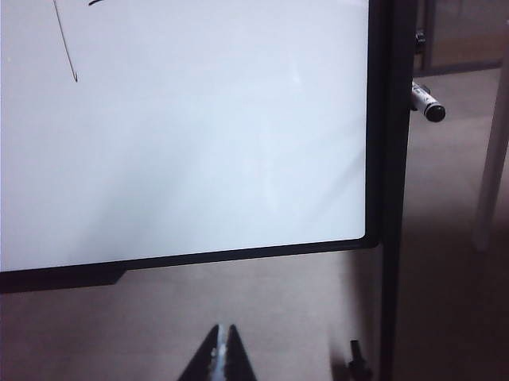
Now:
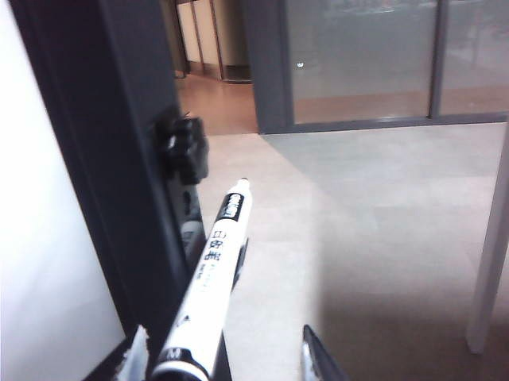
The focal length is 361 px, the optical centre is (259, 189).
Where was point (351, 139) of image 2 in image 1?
hidden
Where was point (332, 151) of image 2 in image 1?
hidden
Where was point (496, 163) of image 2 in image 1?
[486, 105]
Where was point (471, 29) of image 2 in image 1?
out of view
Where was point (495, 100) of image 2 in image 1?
[482, 48]
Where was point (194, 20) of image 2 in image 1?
out of view
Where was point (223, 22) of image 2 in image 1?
out of view
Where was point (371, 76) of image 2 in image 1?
hidden
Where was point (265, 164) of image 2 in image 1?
hidden
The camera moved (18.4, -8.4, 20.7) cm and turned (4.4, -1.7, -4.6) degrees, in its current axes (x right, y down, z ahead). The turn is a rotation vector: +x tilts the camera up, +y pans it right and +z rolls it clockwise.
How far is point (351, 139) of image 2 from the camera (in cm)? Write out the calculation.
In image 1: hidden, so can't triangulate
Depth by eye ≈ 266.4 cm
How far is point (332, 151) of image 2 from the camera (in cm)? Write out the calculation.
In image 1: hidden, so can't triangulate
Depth by eye ≈ 249.7 cm
